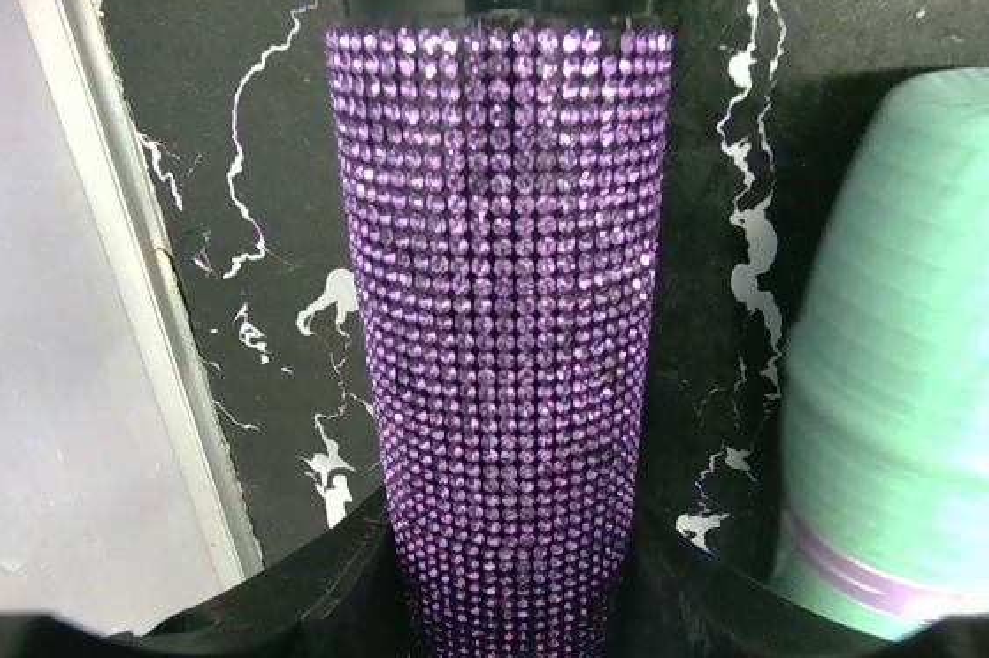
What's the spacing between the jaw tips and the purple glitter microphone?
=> 9.3 cm
